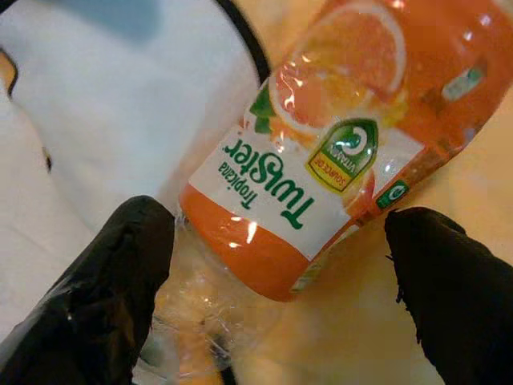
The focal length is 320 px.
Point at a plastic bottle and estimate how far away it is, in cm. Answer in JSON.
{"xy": [389, 84], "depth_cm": 7.7}
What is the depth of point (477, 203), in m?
0.11
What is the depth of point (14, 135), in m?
0.15
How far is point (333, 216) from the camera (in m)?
0.09
